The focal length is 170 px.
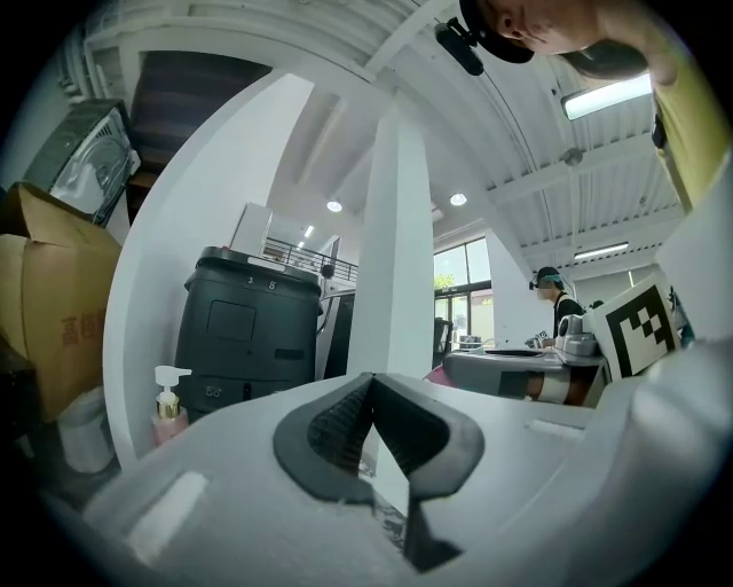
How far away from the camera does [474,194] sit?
1568mm

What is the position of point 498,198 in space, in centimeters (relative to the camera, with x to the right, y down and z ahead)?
(154.1, -109.2, 161.5)

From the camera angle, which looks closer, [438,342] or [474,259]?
[438,342]

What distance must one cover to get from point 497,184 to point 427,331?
2155 millimetres

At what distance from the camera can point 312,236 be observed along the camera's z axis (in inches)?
235.08

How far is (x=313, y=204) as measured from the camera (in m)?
5.39

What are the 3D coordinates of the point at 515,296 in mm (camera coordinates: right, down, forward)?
(4164, 144, 4015)

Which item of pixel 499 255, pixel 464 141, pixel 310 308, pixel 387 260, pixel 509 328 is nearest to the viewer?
pixel 387 260

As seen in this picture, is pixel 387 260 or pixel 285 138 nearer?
pixel 387 260

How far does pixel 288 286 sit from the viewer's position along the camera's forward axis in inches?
24.56

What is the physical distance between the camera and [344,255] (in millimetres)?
6220

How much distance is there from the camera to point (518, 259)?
2718 mm

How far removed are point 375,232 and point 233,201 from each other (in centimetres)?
111.4

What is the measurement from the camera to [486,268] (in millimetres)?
4875

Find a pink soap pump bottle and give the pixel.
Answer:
[170,414]

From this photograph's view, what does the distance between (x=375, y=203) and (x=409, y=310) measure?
0.49 metres

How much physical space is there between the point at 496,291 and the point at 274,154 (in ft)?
19.41

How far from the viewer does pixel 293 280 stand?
2.051 feet
